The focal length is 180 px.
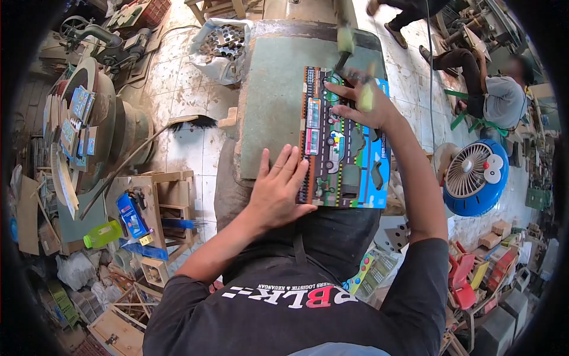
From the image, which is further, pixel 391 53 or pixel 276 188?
pixel 391 53

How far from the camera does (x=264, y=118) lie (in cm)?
38.1

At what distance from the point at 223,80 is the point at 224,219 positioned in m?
0.643

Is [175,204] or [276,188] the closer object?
[276,188]

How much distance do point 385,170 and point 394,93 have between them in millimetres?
1021

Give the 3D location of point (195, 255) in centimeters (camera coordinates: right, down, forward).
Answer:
(-19.6, 15.8, 33.2)

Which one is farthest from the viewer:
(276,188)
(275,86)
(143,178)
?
(143,178)

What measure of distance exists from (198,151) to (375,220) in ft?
3.427

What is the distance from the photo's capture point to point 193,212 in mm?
1100

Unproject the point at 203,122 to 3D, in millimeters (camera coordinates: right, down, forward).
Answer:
(-530, -373, 1033)

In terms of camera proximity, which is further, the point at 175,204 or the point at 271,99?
the point at 175,204

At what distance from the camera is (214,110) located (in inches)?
40.16

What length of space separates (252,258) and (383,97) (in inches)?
19.02

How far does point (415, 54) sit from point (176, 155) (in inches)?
79.64

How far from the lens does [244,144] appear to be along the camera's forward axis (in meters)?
0.385

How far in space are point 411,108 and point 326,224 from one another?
1155mm

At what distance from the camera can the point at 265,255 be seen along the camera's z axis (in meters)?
0.424

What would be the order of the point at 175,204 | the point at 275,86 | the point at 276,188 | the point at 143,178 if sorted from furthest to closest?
1. the point at 175,204
2. the point at 143,178
3. the point at 275,86
4. the point at 276,188

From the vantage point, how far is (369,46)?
1.182ft

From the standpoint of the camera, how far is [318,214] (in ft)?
1.547

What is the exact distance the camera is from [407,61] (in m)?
0.977

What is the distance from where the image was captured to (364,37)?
0.363 meters

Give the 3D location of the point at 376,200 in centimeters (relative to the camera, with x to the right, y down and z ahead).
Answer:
(20.2, 4.2, 37.7)
